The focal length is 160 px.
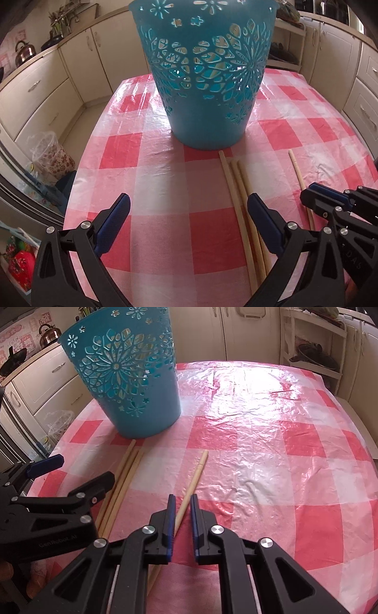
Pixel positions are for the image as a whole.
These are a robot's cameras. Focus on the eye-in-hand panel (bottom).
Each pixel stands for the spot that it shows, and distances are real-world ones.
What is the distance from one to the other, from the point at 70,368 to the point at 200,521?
143.6 cm

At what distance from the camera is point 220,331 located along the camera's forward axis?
732mm

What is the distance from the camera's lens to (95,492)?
10.6cm

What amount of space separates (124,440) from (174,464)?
88mm

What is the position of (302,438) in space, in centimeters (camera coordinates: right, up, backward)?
(13.6, 2.6, -15.1)

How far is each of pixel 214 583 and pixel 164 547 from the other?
5.6 centimetres

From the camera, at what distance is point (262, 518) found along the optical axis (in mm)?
110

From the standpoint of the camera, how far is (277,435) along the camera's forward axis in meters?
0.160

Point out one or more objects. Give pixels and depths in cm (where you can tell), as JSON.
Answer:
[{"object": "table", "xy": [274, 448], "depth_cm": 15.1}, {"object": "shelf rack", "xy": [315, 346]}, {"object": "single chopstick", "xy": [194, 479], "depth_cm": 14.6}]

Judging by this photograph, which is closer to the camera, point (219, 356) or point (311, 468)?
point (311, 468)

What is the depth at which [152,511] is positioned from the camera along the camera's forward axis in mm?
132

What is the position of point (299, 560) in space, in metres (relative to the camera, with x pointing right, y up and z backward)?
(0.085, -0.076, -0.079)

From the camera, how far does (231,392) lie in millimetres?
228

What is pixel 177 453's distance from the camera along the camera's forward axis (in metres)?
0.169

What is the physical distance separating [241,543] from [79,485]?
19.1 cm

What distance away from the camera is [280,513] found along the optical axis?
0.108 m

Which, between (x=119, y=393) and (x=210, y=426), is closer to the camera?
(x=119, y=393)

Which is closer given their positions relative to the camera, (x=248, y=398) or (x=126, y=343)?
(x=126, y=343)
